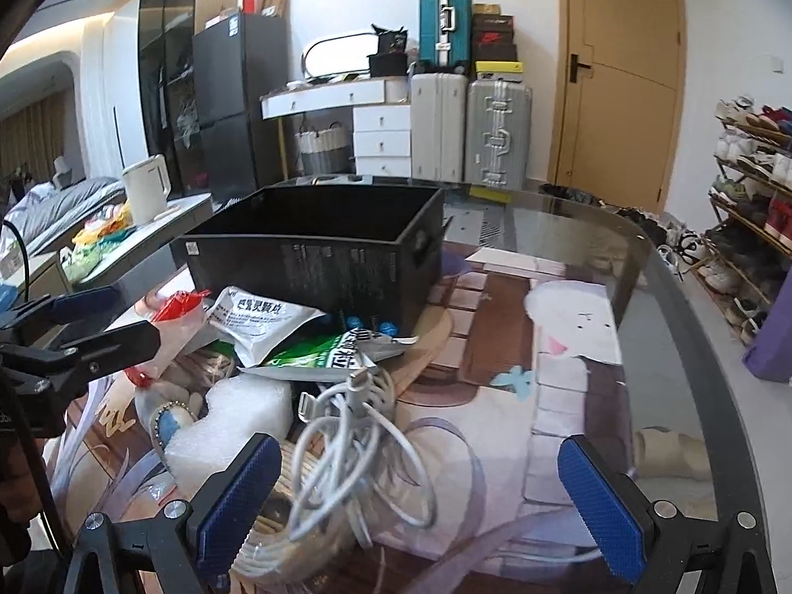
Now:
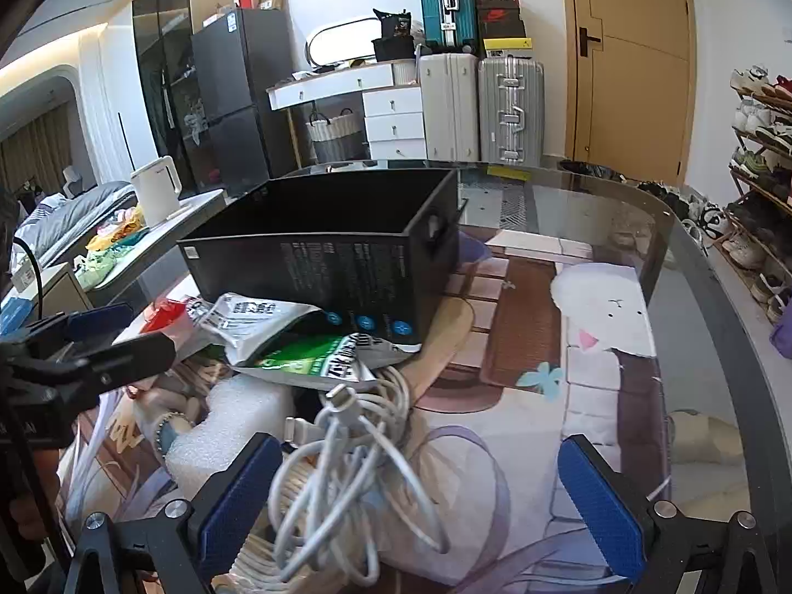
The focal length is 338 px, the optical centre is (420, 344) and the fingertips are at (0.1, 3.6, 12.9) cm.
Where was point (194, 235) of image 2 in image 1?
[195, 232]
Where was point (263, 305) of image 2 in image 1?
[268, 304]
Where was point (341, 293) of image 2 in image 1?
[334, 294]
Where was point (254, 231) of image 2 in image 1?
[255, 232]
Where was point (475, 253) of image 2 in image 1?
[456, 267]
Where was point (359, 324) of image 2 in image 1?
[349, 324]
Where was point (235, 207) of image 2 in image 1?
[233, 209]
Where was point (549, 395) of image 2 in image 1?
[521, 394]
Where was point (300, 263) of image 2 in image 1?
[298, 264]
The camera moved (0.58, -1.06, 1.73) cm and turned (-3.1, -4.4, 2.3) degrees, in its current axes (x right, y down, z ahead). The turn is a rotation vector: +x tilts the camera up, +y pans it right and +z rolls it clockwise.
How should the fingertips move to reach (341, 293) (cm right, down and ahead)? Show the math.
Match in image 1: (334, 294)
Lens distortion: small
Corrected for the turn = (334, 294) rotated by (3.1, 4.4, -2.3) degrees = (358, 279)
Parallax in x = 358 - 341 = 17 px
Pixels from centre = 358 - 420 = -62 px
Depth = (focal length * move right - pixels from centre * move ahead) / parallax = (338 * 0.58 - (-62) * 1.73) / 17 = (196.04 - (-107.26)) / 17 = 303.3 / 17 = 17.8 cm
Right of the camera = (x - centre x) * depth / focal length = (341 - 420) * 17.8 / 338 = -4.2 cm
Down from the camera = (y - centre y) * depth / focal length = (293 - 344) * 17.8 / 338 = -2.7 cm
Offset = (right, down, depth) - fingertips = (-4.2, -2.7, 17.8) - (0.1, 3.6, 12.9) = (-4.3, -6.3, 4.9) cm
Would the fingertips close on that exact spot? no
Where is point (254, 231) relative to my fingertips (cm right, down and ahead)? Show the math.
Match in image 1: (255, 232)
Lens distortion: too large to triangulate
Depth by eye ≈ 26.0 cm
Right of the camera ≈ -14.6 cm
Down from the camera ≈ -9.9 cm
Offset = (right, down, depth) - fingertips = (-14.6, -9.9, 26.0) - (0.1, 3.6, 12.9) = (-14.7, -13.5, 13.1) cm
Would the fingertips close on that exact spot? no
